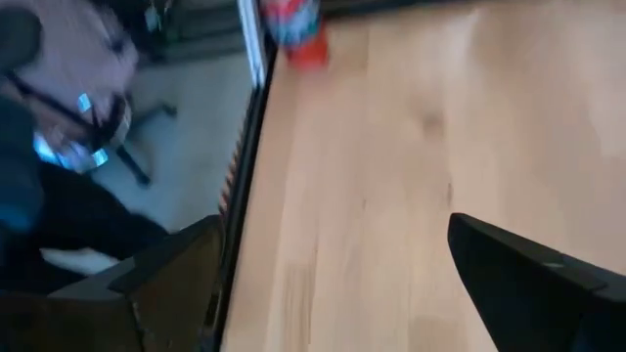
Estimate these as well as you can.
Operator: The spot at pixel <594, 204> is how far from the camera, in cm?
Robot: approximately 28.5cm
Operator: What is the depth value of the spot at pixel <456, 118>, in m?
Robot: approximately 0.361m
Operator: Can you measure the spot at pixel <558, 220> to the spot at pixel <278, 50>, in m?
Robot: approximately 0.423m
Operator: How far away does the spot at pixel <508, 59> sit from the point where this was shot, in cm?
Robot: approximately 37.4cm
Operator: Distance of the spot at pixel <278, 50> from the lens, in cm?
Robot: approximately 49.8cm
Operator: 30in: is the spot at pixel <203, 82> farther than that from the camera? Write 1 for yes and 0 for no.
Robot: 1
